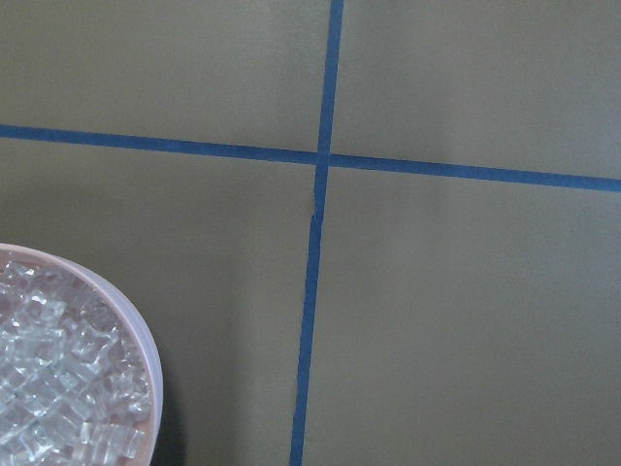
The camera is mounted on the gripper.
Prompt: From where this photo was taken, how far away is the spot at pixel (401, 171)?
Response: 36.4 cm

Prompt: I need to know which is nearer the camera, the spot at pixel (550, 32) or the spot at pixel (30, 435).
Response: The spot at pixel (30, 435)

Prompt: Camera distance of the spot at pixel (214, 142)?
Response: 36.1 cm

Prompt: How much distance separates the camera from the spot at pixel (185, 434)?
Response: 35.9 cm

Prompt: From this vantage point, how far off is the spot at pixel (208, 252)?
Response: 36.1 cm

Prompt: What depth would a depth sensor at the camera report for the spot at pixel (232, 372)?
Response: 36.0 cm

